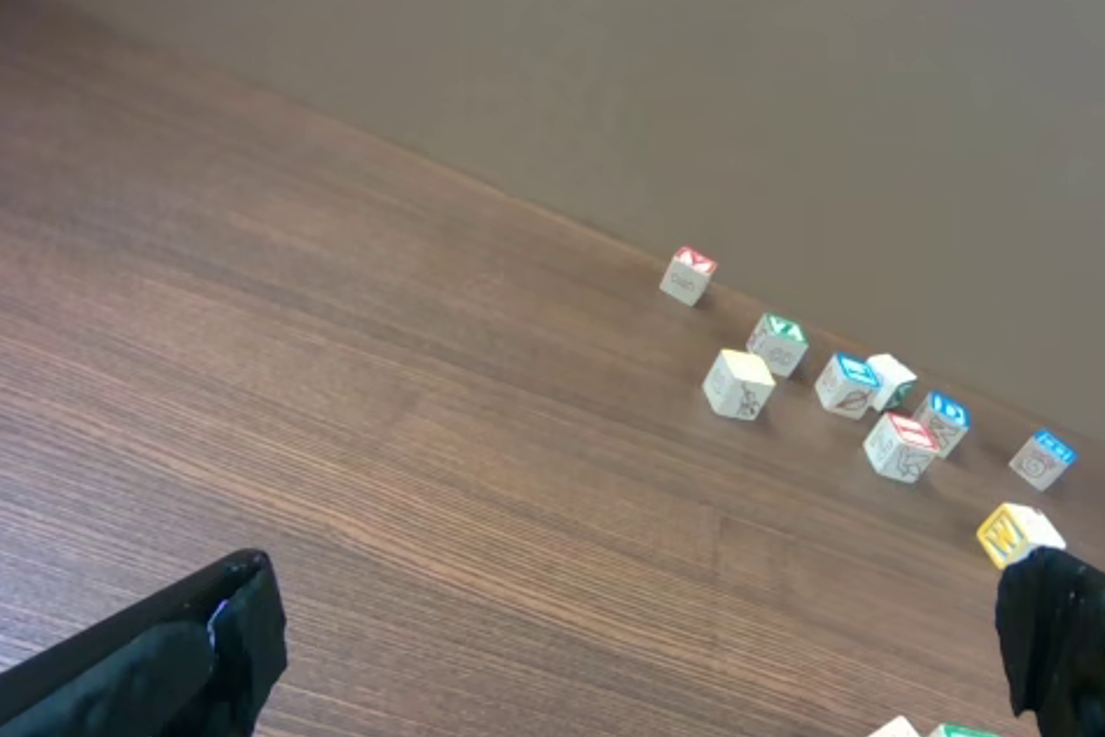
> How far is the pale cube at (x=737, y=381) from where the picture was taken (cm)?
46 centimetres
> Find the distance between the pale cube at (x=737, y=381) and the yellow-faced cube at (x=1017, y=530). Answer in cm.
19 centimetres
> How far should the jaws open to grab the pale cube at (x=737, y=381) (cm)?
4 centimetres
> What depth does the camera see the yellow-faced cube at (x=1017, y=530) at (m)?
0.45 metres
